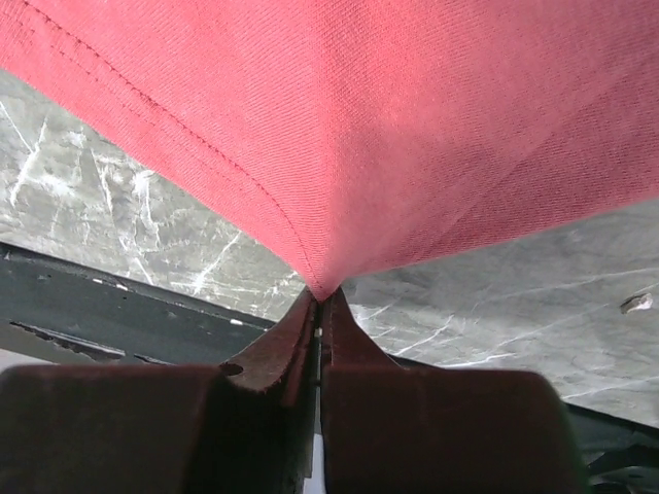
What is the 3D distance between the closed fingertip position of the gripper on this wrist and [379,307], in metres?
0.021

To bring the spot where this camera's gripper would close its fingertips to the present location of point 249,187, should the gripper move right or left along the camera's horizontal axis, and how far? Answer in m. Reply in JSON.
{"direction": "left", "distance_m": 0.020}

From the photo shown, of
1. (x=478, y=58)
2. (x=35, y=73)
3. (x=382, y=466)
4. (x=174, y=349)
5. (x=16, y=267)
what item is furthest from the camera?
(x=174, y=349)

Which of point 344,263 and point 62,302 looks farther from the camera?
point 62,302

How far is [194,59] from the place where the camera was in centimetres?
9.1

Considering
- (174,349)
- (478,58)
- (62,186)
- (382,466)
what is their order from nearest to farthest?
1. (382,466)
2. (478,58)
3. (62,186)
4. (174,349)

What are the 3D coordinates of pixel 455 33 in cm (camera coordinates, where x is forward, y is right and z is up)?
(7.7, 2.3, 4.1)

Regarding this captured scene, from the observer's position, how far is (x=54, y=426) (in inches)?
1.22

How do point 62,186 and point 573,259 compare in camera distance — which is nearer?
point 573,259

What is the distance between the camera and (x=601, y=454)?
0.687ft

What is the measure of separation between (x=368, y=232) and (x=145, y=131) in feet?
0.218

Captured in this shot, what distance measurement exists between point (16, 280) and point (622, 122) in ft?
0.789

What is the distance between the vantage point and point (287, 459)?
0.064 m

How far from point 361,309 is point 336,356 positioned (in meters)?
0.071

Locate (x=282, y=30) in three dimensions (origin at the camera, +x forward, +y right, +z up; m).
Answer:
(0.083, -0.011, 0.044)

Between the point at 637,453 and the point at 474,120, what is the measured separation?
0.669 feet

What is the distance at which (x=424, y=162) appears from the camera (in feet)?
0.325

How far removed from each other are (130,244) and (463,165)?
12.4 cm

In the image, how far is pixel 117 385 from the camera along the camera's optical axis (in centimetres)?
3.3

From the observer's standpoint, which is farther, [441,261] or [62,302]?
[62,302]

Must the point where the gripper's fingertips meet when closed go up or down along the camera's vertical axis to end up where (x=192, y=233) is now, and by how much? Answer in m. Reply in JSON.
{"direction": "up", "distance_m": 0.023}

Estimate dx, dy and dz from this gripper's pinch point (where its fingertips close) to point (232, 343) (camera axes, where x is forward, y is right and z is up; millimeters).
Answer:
(46, -46, -29)

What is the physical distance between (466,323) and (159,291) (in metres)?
0.128

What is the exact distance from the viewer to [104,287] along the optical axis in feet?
0.591

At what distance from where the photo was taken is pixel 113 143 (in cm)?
11.6

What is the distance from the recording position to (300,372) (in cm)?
7.6

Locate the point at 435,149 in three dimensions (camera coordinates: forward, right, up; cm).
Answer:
(9.6, 2.3, 2.3)
